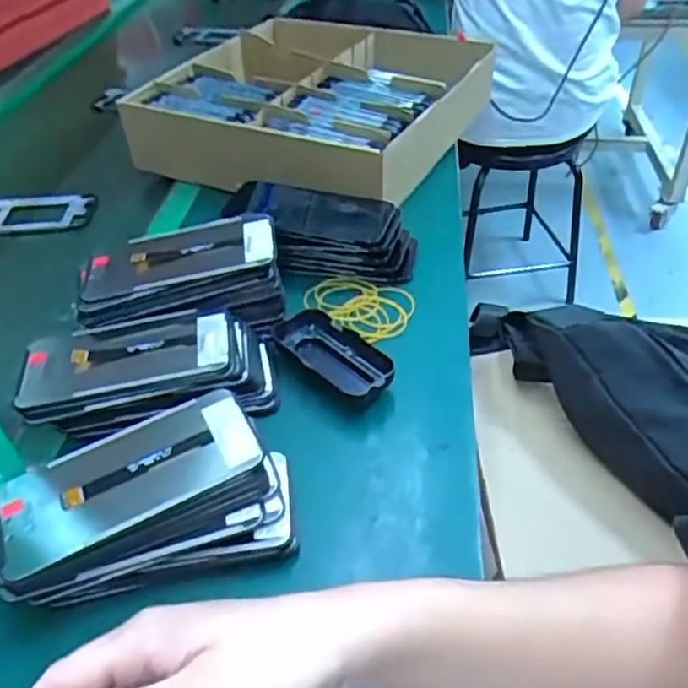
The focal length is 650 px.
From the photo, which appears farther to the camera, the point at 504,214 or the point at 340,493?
the point at 504,214

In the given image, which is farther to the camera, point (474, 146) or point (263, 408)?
point (474, 146)

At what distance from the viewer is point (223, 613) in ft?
0.901

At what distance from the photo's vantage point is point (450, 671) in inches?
11.46

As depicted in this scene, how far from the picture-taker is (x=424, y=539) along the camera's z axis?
42.2cm

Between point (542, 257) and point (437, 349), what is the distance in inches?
68.73

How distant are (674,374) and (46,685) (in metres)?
0.429

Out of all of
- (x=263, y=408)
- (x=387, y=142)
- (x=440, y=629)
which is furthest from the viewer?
(x=387, y=142)

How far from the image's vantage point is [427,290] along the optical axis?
2.189 ft

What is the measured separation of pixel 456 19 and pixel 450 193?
34.43 inches

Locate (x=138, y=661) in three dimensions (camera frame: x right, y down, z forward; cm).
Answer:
(-8.6, 13.2, 27.2)

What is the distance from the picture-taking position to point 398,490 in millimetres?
451

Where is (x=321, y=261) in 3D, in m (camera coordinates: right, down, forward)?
(-0.022, -0.080, 0.626)

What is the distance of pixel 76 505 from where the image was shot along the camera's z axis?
1.263ft

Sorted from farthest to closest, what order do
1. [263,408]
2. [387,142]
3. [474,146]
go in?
1. [474,146]
2. [387,142]
3. [263,408]

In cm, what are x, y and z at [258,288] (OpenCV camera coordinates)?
(-7.1, -4.6, 53.9)

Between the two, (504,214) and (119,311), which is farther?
(504,214)

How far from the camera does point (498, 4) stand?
1.265 meters

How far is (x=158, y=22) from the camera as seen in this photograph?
192.8 cm

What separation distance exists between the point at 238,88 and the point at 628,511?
25.05 inches

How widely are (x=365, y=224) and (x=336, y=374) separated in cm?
17.2

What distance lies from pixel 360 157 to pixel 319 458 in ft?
1.087

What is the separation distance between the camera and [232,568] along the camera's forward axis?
400mm
